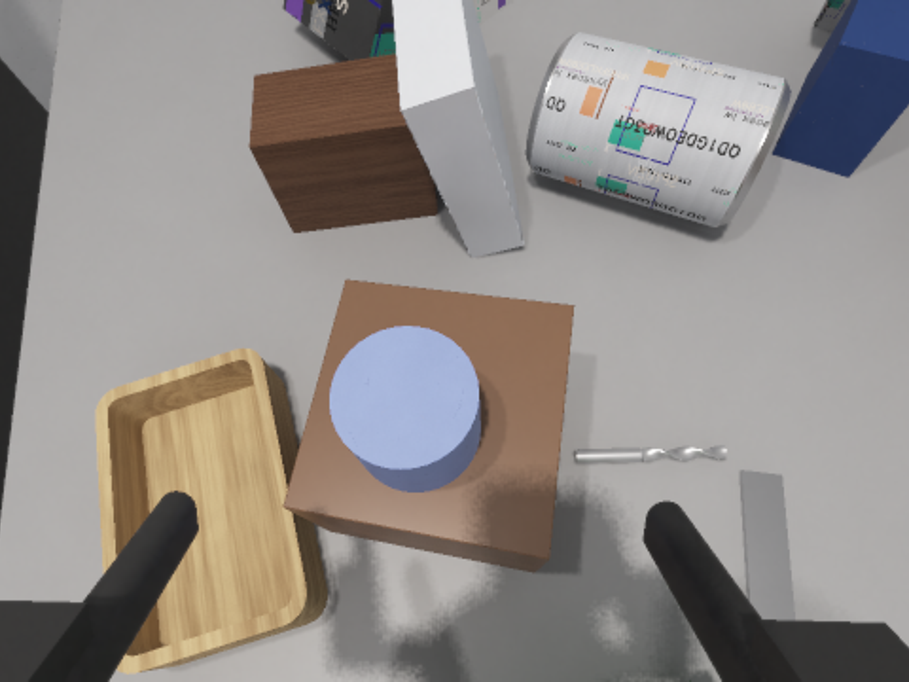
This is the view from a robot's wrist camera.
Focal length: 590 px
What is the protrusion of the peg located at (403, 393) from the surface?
3.9 cm

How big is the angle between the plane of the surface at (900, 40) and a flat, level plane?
0°

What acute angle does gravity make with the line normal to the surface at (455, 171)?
90°

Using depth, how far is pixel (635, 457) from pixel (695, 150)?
14.6 cm

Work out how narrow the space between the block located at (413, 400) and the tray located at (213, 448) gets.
0.7 cm

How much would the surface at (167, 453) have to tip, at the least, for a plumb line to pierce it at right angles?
0°

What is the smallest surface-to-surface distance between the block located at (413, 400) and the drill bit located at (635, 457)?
1.2 cm

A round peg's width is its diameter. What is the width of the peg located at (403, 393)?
4.8 cm

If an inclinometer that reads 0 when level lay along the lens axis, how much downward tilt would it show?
65°

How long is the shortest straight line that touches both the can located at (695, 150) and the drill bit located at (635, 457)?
11.1 cm

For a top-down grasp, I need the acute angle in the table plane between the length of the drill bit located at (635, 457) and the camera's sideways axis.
2°

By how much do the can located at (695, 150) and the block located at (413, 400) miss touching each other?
9.6 cm

